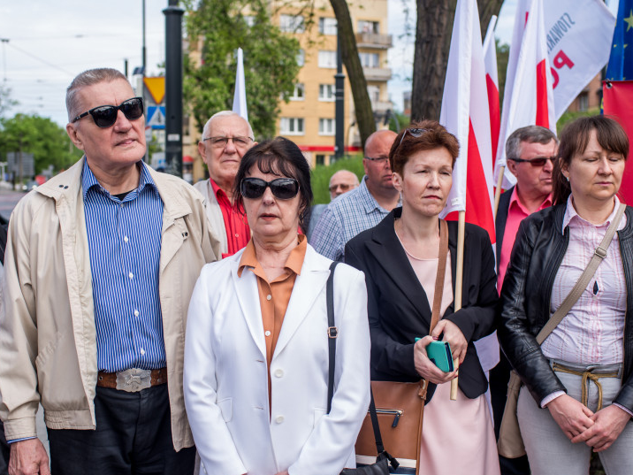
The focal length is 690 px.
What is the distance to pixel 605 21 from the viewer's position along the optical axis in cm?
554

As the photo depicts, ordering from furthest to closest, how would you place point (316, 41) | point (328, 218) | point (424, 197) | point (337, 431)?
point (316, 41) > point (328, 218) > point (424, 197) > point (337, 431)

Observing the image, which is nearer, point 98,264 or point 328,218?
point 98,264

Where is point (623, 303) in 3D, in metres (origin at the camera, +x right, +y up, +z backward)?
(1.22, -0.26, -2.78)

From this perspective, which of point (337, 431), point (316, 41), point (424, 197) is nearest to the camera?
point (337, 431)

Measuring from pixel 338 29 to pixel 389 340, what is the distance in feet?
28.4

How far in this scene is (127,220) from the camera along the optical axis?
109 inches

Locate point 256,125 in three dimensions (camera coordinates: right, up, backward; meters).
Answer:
(-2.85, 5.35, -32.80)

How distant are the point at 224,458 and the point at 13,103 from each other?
242ft

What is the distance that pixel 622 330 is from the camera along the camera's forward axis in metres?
2.79

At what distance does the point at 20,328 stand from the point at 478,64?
247 centimetres

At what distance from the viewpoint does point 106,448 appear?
2.63 m

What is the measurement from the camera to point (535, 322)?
9.63ft

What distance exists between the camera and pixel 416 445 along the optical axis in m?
2.76

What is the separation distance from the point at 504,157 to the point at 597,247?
166 cm

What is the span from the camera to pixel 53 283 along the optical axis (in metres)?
2.62

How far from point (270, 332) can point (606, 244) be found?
140 centimetres

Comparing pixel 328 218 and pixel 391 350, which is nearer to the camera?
pixel 391 350

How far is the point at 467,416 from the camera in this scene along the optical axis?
9.39ft

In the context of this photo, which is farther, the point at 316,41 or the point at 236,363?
the point at 316,41

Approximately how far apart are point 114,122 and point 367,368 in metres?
1.35

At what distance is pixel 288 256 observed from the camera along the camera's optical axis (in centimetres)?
260

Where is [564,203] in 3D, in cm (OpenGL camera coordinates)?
(107, 15, -303)
